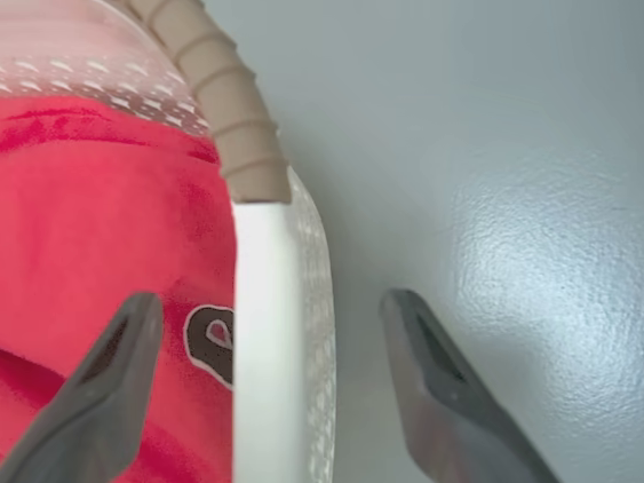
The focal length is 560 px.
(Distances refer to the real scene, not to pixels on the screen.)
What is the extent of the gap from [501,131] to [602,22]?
0.143 ft

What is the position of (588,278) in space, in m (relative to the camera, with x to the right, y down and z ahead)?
(0.086, 0.012, 0.194)

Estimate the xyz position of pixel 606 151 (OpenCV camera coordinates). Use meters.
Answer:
(0.090, -0.028, 0.192)

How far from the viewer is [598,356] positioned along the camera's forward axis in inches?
7.61

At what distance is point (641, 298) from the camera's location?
0.194 meters

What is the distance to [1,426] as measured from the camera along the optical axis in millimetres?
143

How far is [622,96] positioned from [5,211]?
0.192 metres

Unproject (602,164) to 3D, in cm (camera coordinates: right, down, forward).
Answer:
(8.9, -2.4, 19.2)

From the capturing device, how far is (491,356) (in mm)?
193

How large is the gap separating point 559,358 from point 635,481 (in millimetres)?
46

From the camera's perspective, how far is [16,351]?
14.7cm

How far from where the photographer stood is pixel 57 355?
0.142 metres

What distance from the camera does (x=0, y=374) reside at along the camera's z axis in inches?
5.81

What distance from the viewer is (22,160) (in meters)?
0.152

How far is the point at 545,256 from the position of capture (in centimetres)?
19.2
